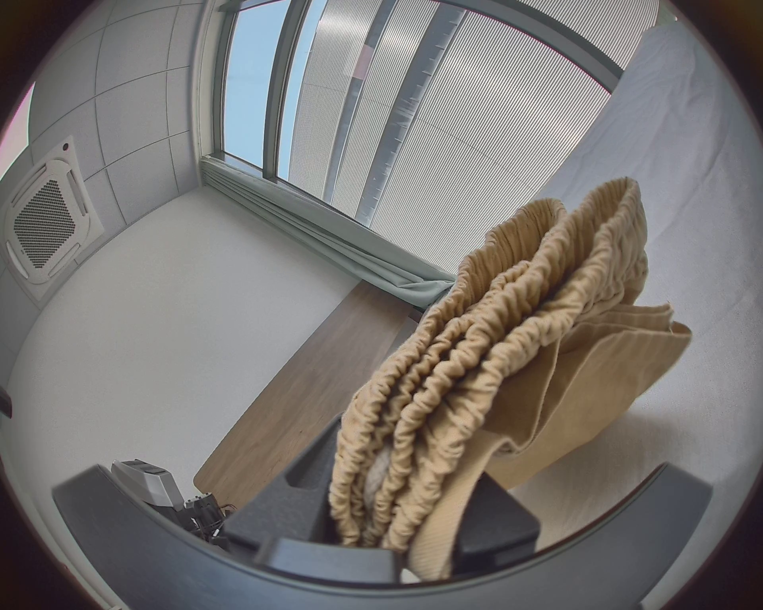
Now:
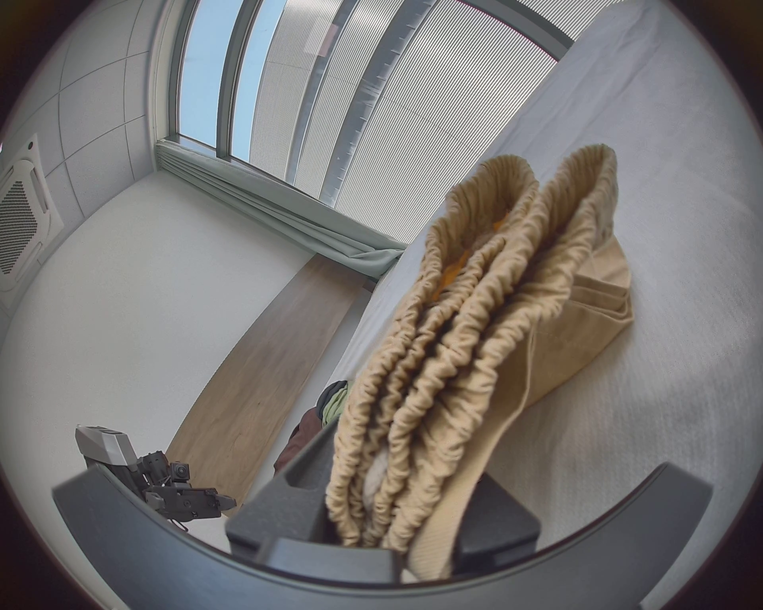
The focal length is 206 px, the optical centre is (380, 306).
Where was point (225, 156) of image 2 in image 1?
[272, 177]
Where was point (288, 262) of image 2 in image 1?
[334, 287]
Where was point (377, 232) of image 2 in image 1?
[425, 262]
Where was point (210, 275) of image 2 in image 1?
[256, 296]
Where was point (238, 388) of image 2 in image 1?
[280, 414]
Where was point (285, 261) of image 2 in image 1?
[330, 286]
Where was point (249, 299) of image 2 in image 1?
[294, 324]
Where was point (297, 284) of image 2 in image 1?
[343, 311]
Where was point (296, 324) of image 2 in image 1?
[341, 352]
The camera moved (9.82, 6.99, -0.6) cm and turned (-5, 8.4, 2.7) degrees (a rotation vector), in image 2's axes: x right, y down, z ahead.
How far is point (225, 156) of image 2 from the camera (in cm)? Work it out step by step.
Match in image 1: (272, 177)
Lens distortion: too large to triangulate
Estimated depth ~ 114.6 cm
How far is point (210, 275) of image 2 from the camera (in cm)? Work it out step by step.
Match in image 1: (256, 296)
Lens distortion: too large to triangulate
Estimated depth ~ 98.6 cm
